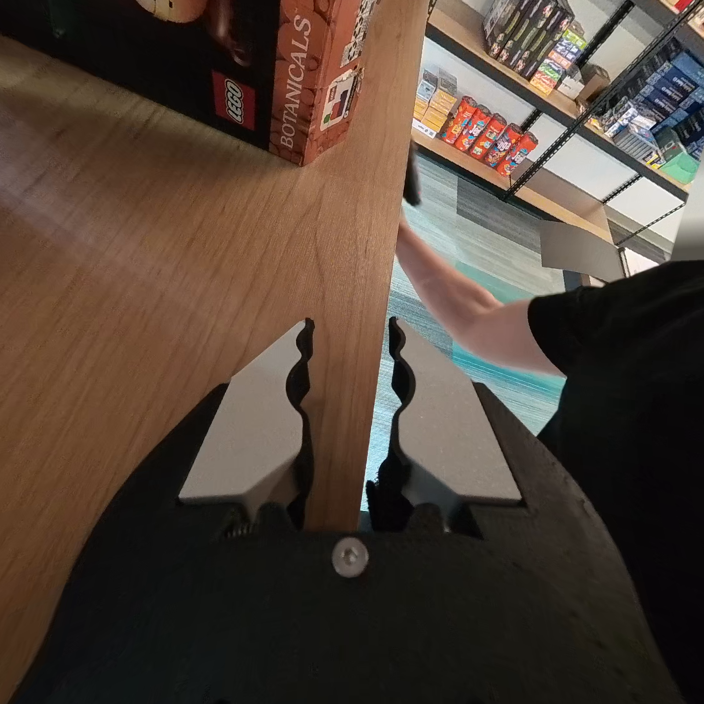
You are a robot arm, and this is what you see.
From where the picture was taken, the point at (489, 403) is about 85 mm away.
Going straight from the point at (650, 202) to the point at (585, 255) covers 2772 mm.
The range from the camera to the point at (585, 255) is 1314 mm.
